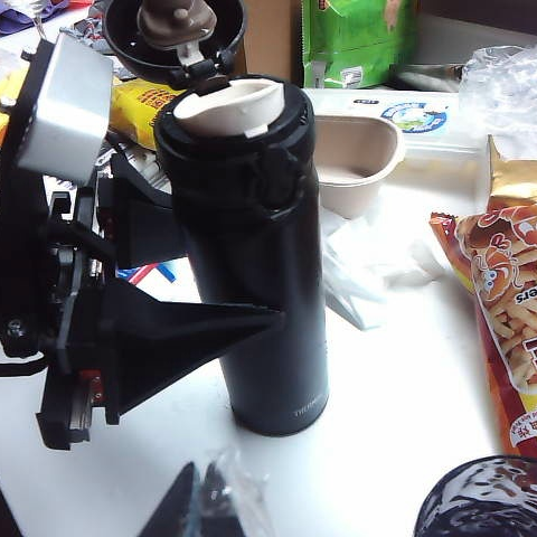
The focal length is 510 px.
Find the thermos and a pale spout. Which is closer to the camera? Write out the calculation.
Thermos: at (261, 252), depth ≈ 20.8 cm
Pale spout: at (238, 103), depth ≈ 17.6 cm
Compare the depths: 17.6 < 20.8
Closer to the camera: pale spout
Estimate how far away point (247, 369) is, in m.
0.268
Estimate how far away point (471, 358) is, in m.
0.338
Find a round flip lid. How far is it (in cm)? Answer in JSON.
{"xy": [175, 34], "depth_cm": 21.1}
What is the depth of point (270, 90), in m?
0.181
